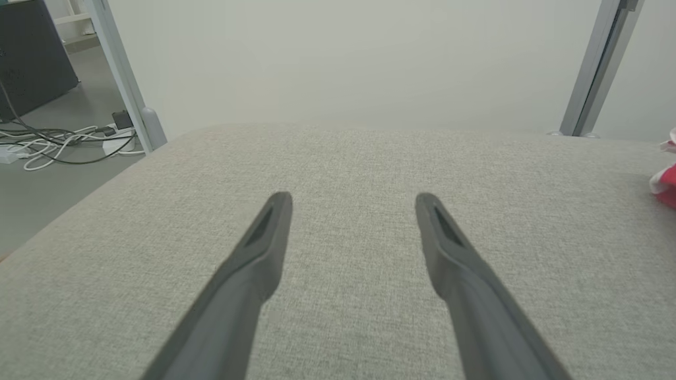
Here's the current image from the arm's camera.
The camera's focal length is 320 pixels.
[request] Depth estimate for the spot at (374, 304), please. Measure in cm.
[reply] 19.0 centimeters
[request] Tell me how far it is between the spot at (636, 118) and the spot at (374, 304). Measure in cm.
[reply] 70.2 centimeters
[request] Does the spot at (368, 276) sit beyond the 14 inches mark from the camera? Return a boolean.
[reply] false
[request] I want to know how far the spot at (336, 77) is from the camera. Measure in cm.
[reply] 68.0 centimeters
